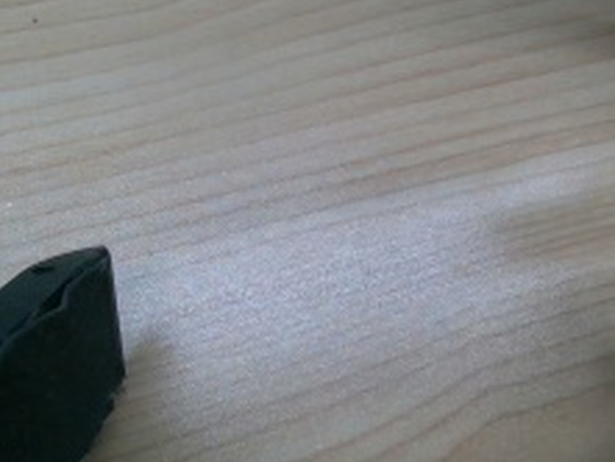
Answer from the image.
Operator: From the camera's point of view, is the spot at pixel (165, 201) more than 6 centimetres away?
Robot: Yep.
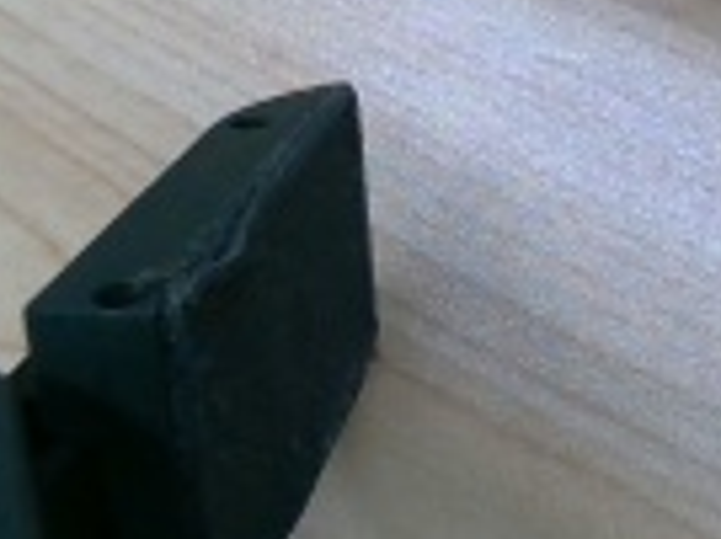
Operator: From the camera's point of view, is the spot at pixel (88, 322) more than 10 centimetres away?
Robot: Nope.
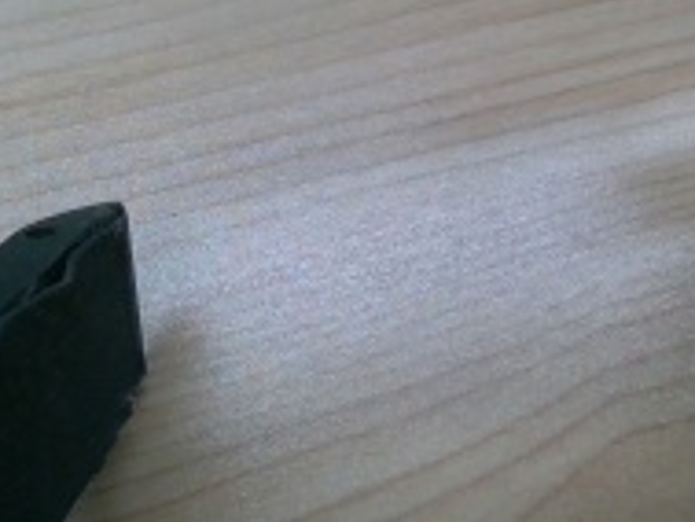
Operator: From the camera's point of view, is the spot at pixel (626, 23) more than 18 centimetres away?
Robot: Nope.
